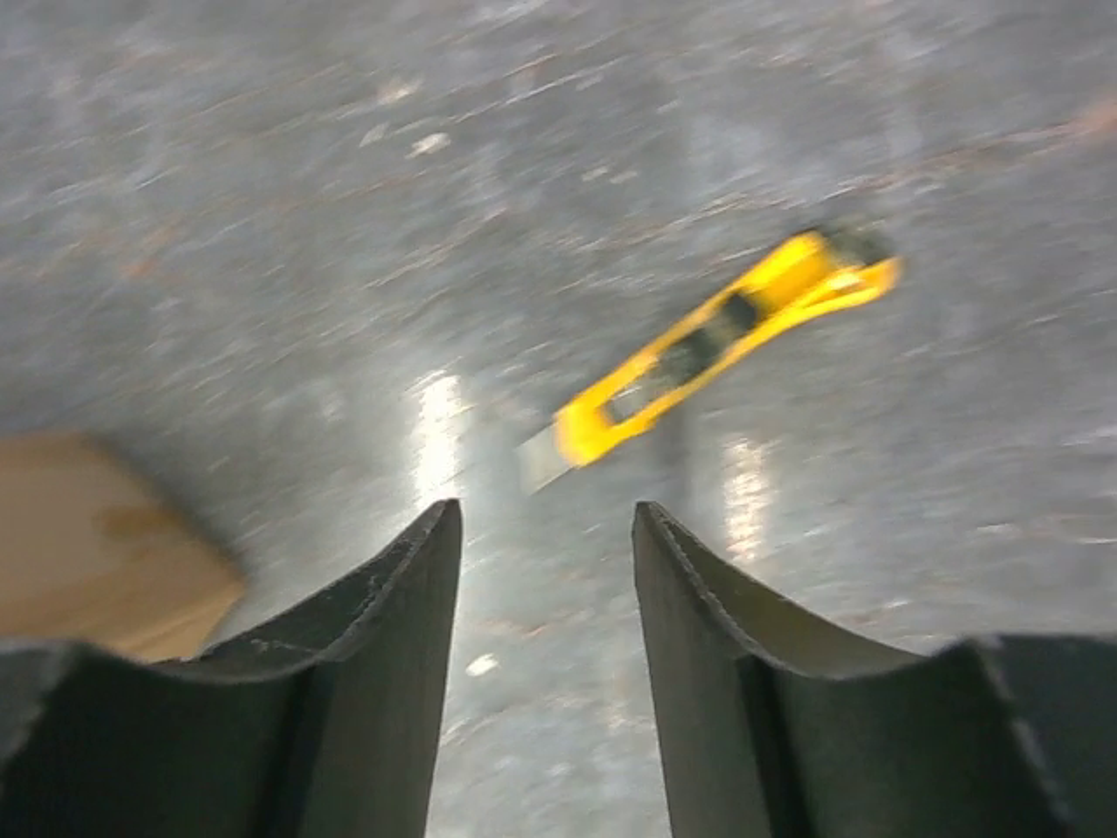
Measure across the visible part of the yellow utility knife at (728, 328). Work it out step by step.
Physical size ≈ 15.1 cm
Endpoints: (518, 450), (882, 239)
Size in pixels = sqrt((882 - 518)^2 + (450 - 239)^2) = 421 px
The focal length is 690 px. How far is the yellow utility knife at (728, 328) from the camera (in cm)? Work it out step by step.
Distance from the camera = focal length * physical size / size in pixels = 690 * 15.1 / 421 = 24.7 cm
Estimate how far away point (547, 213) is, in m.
0.25
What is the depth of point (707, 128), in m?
0.24
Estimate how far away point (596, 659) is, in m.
0.26
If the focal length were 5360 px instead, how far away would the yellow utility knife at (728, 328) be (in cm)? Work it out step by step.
Distance from the camera = focal length * physical size / size in pixels = 5360 * 15.1 / 421 = 192.2 cm
